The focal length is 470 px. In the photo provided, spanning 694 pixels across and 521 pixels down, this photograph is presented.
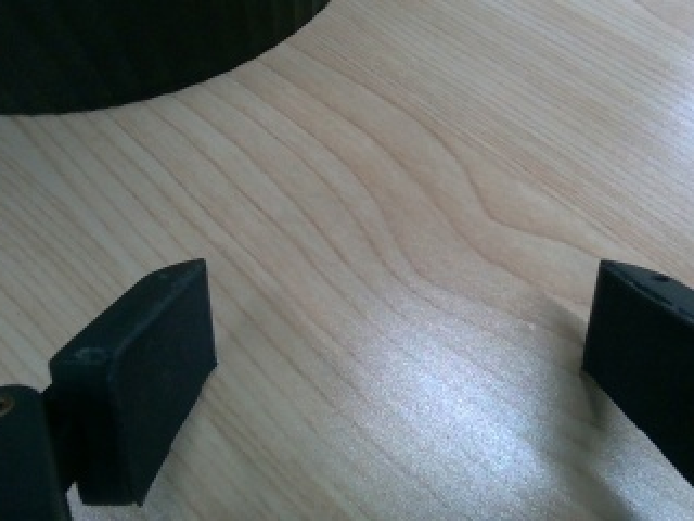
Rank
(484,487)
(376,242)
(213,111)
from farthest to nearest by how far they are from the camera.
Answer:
(213,111), (376,242), (484,487)

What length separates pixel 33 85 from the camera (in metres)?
0.127

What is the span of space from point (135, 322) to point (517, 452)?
0.075m

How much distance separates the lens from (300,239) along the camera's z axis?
11.7 centimetres

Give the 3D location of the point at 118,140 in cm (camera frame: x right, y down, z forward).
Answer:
(-6.4, -3.4, 13.3)

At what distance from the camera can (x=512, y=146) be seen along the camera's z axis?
129 mm

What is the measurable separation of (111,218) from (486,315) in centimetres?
9.6

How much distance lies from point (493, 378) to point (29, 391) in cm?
8.2

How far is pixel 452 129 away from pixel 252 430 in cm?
9.4

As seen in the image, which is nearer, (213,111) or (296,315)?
(296,315)

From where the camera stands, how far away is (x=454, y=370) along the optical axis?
10.1cm

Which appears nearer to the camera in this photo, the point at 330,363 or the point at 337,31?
the point at 330,363

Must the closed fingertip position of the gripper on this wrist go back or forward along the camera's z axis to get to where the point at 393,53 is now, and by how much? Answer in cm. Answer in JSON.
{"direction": "forward", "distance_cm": 3.5}

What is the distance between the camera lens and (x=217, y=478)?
9.2cm

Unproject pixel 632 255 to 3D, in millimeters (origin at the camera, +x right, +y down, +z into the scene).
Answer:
(69, -1, 112)

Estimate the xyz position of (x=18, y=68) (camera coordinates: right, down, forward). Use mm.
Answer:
(-84, -49, 122)

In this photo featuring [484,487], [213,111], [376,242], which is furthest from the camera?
[213,111]

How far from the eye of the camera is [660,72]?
5.55 inches

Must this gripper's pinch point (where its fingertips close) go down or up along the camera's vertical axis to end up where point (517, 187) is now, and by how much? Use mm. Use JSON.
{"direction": "up", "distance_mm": 25}

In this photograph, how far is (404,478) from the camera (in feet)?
0.300

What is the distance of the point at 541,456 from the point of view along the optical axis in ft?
0.304

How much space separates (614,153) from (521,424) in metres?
0.080

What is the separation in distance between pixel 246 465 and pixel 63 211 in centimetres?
8.0

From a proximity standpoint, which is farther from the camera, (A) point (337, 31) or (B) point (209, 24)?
(A) point (337, 31)

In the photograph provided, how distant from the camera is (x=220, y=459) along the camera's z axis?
0.309 feet

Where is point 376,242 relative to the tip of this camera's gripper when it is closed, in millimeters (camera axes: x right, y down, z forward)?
(-4, -11, 4)

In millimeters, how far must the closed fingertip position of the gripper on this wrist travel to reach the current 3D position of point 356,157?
39
